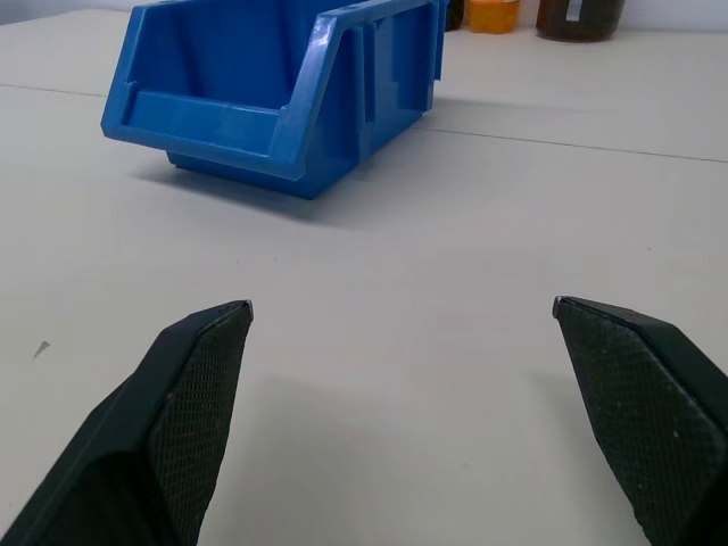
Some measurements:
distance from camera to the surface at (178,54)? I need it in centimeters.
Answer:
26.3 cm
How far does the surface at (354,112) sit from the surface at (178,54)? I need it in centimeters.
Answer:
11.6 cm
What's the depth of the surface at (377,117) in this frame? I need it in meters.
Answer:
0.257 m
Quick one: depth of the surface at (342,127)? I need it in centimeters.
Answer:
23.9 cm
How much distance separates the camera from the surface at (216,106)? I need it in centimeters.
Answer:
22.2 cm
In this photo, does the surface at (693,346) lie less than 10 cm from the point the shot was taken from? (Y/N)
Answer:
Y
